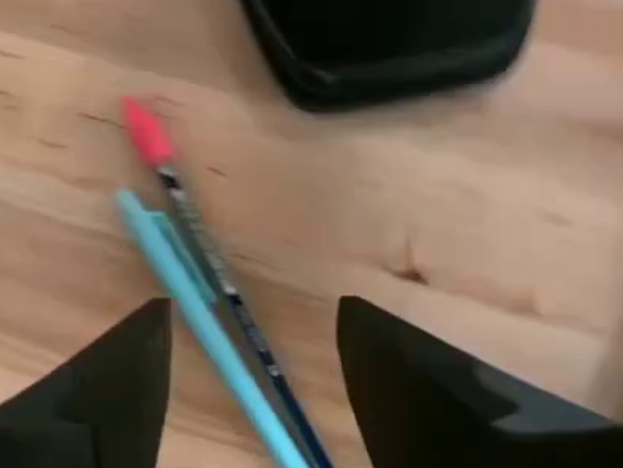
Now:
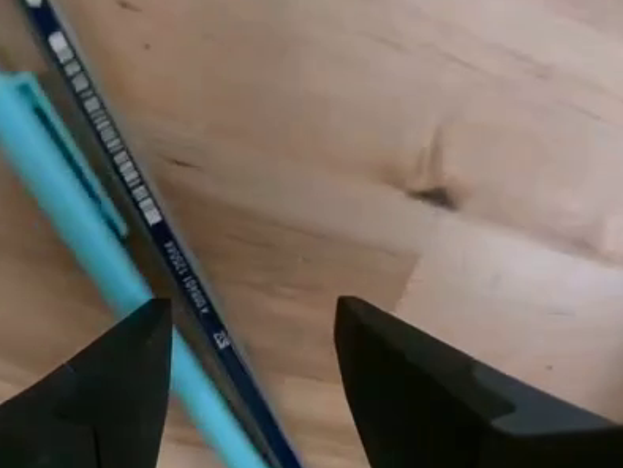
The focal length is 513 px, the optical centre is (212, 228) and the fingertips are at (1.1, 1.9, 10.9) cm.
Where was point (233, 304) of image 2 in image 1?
[282, 348]
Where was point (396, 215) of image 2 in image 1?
[386, 288]
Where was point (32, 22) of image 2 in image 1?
[162, 184]
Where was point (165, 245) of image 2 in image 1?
[236, 307]
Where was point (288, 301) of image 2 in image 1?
[319, 346]
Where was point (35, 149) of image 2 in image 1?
[161, 251]
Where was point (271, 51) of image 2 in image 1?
[300, 192]
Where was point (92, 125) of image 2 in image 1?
[193, 237]
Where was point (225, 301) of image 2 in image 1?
[277, 345]
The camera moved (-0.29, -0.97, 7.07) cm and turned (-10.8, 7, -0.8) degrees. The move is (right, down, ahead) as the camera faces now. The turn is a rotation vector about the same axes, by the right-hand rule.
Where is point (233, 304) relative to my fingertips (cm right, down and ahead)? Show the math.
In image 1: (282, 348)
Lens distortion: small
Corrected for the turn = (282, 348) rotated by (10.8, -7, 0.8) degrees = (217, 249)
Disparity in y = 249 - 304 = -55 px
Pixels from centre = 249 - 228 = 21 px
Depth = (focal length * move down - pixels from centre * move ahead) / disparity = (513 * (-0.97) - 21 * 7.07) / (-55) = (-497.61 - 148.47) / (-55) = -646.08 / (-55) = 11.7 cm
Right of the camera = (x - centre x) * depth / focal length = (233 - 212) * 11.7 / 513 = 0.5 cm
Down from the camera = (y - centre y) * depth / focal length = (304 - 228) * 11.7 / 513 = 1.7 cm
From the fingertips = (right, down, depth) - fingertips = (0.5, 1.7, 11.7) - (1.1, 1.9, 10.9) = (-0.6, -0.2, 0.8) cm
Between the fingers? maybe
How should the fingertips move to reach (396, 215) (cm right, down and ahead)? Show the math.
In image 1: (386, 288)
Lens distortion: small
Corrected for the turn = (386, 288) rotated by (10.8, -7, 0.8) degrees = (318, 192)
Disparity in x = 318 - 396 = -78 px
Pixels from centre = 318 - 212 = 106 px
Depth = (focal length * move right - pixels from centre * move ahead) / disparity = (513 * (-0.29) - 106 * 7.07) / (-78) = (-148.77 - 749.42) / (-78) = -898.19 / (-78) = 11.5 cm
Right of the camera = (x - centre x) * depth / focal length = (396 - 212) * 11.5 / 513 = 4.1 cm
Down from the camera = (y - centre y) * depth / focal length = (215 - 228) * 11.5 / 513 = -0.3 cm
From the fingertips = (right, down, depth) - fingertips = (4.1, -0.3, 11.5) - (1.1, 1.9, 10.9) = (3.0, -2.2, 0.6) cm
Between the fingers? no
